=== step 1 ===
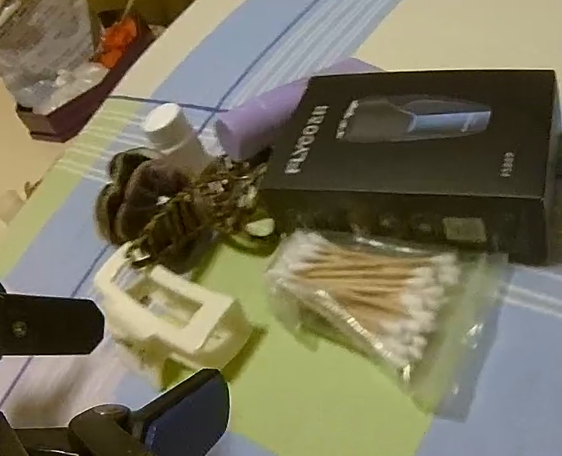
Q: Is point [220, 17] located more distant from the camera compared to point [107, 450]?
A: Yes.
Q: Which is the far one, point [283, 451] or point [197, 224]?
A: point [197, 224]
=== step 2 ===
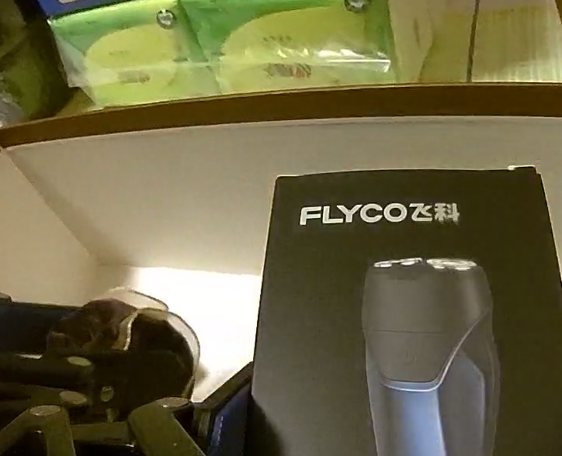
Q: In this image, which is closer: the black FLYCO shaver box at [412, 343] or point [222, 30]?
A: black FLYCO shaver box at [412, 343]
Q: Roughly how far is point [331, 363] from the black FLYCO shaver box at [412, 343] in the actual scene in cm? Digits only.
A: 1.7
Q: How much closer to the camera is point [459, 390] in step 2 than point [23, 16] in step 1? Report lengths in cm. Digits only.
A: 89.2
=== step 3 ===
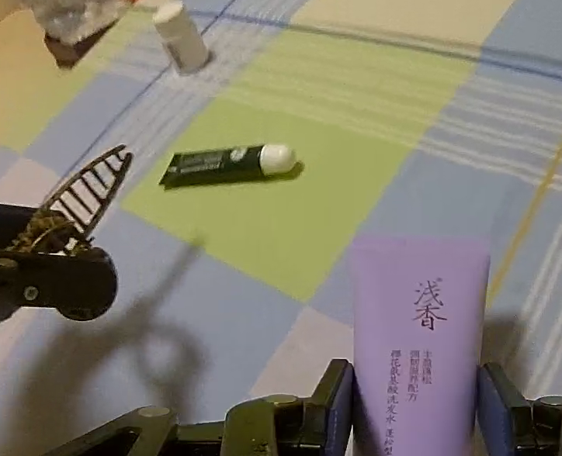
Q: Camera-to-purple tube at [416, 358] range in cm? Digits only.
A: 12.3
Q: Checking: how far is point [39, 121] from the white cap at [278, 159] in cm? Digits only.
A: 25.7
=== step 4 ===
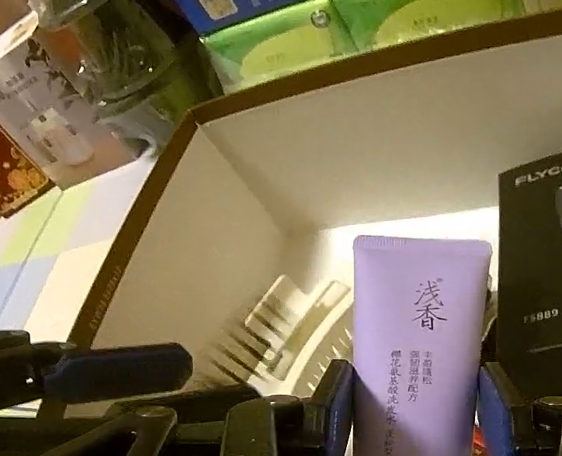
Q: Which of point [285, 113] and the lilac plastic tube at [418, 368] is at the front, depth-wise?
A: lilac plastic tube at [418, 368]
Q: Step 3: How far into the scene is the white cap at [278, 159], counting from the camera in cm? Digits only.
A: 29.2
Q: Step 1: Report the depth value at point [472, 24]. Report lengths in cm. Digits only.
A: 34.4
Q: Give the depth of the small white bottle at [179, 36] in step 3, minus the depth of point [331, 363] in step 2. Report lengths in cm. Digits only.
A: 25.9
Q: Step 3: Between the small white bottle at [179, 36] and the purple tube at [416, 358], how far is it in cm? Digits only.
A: 31.7
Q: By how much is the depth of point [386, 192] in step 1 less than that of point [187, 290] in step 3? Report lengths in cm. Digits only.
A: 4.9
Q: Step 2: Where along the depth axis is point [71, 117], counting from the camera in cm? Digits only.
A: 24.4
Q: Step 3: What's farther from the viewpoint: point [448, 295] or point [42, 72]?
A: point [42, 72]
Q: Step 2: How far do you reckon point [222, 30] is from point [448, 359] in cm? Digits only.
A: 28.0
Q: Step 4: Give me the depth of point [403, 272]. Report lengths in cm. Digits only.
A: 12.6
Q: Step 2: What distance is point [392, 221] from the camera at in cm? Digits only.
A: 13.5
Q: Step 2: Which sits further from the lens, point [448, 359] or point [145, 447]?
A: point [448, 359]
